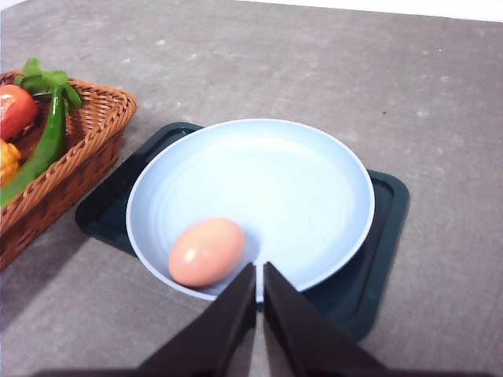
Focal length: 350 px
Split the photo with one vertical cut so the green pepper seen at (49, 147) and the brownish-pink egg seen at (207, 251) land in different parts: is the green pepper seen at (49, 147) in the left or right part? left
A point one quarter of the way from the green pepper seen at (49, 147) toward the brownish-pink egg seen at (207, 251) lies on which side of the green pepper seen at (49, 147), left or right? right
